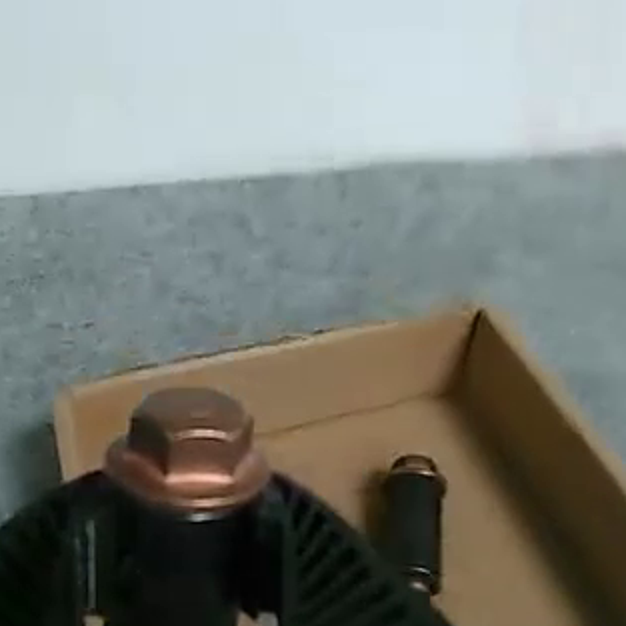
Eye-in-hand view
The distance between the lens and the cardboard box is 11 inches.
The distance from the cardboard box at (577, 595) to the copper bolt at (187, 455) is 8 inches.
